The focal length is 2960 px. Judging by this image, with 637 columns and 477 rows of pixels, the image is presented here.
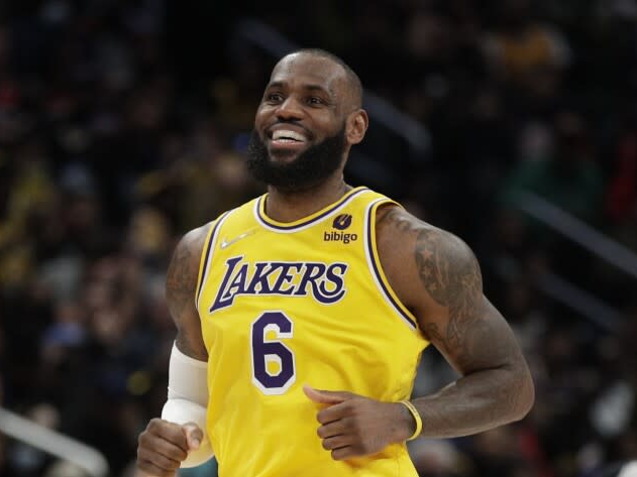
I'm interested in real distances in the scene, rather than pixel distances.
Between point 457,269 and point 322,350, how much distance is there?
0.50 m

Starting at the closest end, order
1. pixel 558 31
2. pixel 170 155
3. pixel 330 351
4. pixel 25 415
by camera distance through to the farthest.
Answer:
pixel 330 351 → pixel 25 415 → pixel 170 155 → pixel 558 31

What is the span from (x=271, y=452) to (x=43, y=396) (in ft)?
41.1

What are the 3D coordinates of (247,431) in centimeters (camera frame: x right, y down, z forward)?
(-22, 61, 930)

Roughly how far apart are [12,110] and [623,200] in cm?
583

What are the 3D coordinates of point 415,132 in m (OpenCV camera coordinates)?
(0.92, -1.01, 28.16)

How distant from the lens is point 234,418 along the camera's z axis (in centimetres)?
937

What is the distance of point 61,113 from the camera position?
2675cm

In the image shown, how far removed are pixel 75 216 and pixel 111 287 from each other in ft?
4.67

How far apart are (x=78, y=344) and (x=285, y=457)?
12920 millimetres

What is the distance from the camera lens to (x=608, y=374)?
83.0 feet

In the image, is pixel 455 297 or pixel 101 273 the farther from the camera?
pixel 101 273

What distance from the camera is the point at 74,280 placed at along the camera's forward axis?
2394 centimetres

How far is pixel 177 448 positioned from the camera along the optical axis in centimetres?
954

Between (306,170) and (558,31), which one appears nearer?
(306,170)

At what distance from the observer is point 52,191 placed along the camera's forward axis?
81.7ft

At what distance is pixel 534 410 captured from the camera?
23.9 meters

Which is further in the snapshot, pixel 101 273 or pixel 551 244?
pixel 551 244

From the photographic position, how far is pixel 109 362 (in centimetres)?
2207

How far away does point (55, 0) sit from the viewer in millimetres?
30218

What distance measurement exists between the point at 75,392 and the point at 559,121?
8039mm

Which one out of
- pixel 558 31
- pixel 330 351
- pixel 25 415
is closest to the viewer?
pixel 330 351

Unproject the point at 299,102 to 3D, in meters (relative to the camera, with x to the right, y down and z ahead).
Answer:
(-0.06, -0.44, 9.45)
